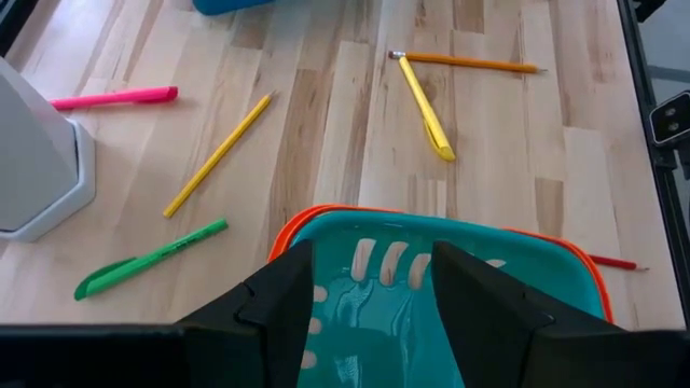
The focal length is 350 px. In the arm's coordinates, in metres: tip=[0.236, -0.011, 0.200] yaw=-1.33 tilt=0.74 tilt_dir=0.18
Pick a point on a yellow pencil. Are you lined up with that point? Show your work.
Yellow pencil: pixel (243, 127)
Going straight down, the gripper lands at: (347, 311)
Gap right in the image ≈ -0.110 m
Gap up in the image ≈ 0.185 m
Image right, in the arm's axes = (cos(yaw), sin(yaw)) = (cos(-1.33), sin(-1.33)) = (0.238, -0.971)
Image up, in the arm's axes = (-sin(yaw), cos(yaw)) = (0.971, 0.238)
Move = gap right × image right + gap up × image up = -0.110 × (0.238, -0.971) + 0.185 × (0.971, 0.238) = (0.153, 0.151) m
Goal = tip + move = (0.236, -0.011) + (0.153, 0.151) = (0.389, 0.140) m
Distance to move = √(0.153² + 0.151²) = 0.215 m
Lined up (within 0.02 m)? 0.215 ≥ 0.02, so no
